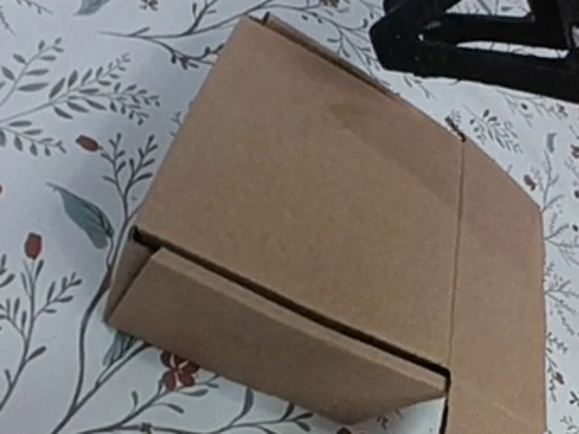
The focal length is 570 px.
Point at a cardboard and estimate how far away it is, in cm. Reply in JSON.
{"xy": [330, 253], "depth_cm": 16.8}
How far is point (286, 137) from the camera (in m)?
0.179
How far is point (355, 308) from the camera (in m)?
0.164
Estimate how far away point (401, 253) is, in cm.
18.3
